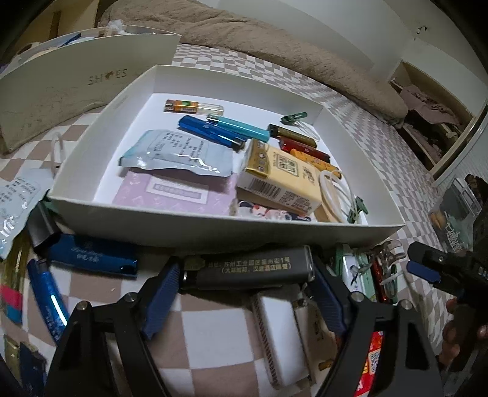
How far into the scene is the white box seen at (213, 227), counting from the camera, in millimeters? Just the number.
94
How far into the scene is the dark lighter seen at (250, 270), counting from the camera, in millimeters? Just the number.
99
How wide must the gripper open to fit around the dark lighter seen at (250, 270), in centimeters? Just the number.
2.0
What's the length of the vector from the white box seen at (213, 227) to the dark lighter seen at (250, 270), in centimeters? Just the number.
3.1
